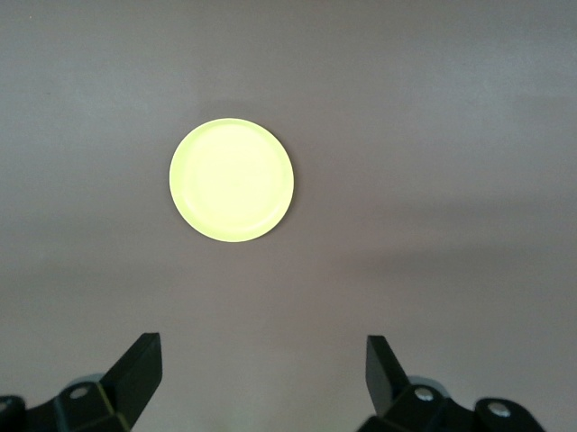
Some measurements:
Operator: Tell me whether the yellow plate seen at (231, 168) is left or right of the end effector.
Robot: Left, that's it.
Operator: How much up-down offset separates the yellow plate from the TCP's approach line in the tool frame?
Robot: That's 9.0 centimetres up, gripper frame.
